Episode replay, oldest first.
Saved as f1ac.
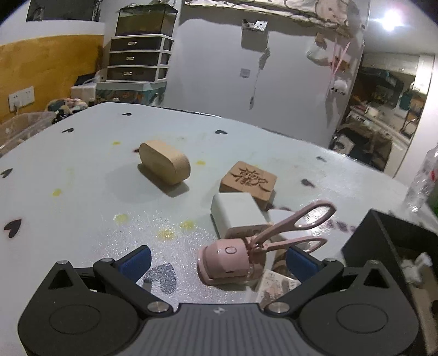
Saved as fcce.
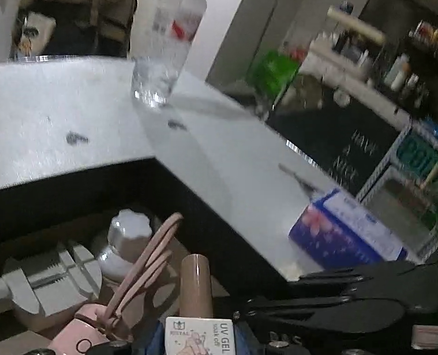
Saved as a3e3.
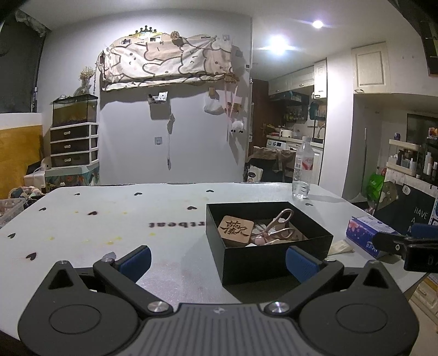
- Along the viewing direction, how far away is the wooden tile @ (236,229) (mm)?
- 388 millimeters
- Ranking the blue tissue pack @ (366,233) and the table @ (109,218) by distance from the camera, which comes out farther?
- The table
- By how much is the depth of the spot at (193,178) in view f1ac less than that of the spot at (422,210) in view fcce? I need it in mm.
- 984 millimeters
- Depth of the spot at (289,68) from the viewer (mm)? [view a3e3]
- 2384 millimeters
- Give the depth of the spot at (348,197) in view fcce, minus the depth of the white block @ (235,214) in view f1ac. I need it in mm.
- 191 millimeters
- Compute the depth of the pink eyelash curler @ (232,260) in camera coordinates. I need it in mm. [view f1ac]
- 161 millimeters
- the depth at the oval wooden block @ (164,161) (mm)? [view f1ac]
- 242 millimeters
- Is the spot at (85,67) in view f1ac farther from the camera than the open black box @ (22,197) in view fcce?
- Yes
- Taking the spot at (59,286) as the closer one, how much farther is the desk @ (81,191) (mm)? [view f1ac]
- 148 millimeters
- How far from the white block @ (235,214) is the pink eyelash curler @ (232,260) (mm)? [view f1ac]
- 50 millimeters
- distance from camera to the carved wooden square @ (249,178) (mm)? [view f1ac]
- 272 millimeters
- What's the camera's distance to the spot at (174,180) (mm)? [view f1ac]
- 246 millimeters
